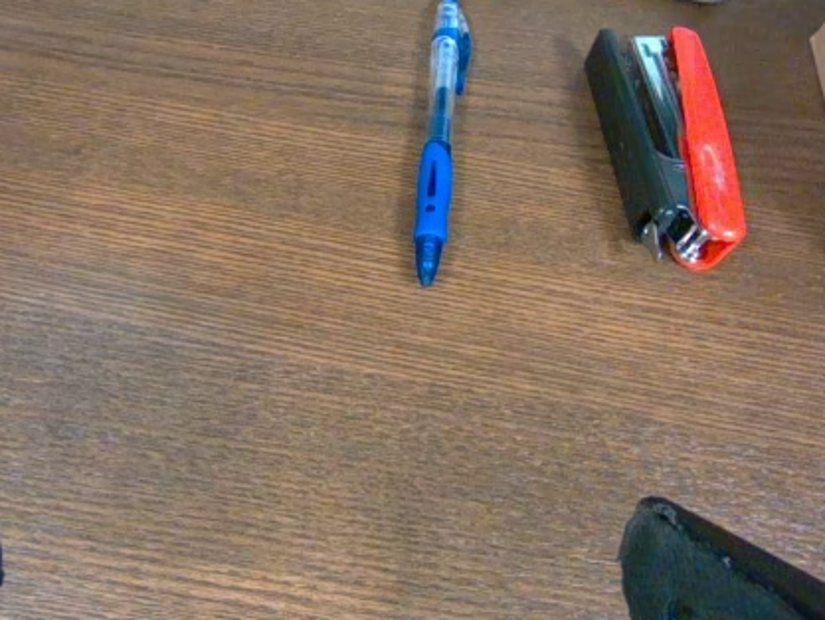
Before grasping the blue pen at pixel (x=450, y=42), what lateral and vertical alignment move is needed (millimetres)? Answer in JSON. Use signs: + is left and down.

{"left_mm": -53, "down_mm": -53}

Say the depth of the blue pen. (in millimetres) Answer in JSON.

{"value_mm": 256}

